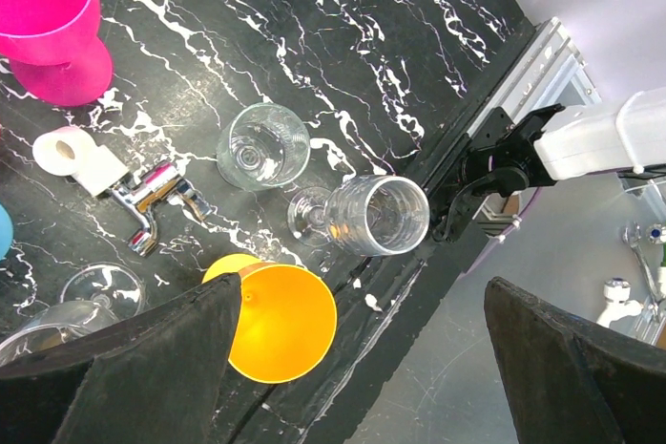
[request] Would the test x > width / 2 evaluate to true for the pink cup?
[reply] No.
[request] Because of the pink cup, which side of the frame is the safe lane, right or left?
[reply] Right.
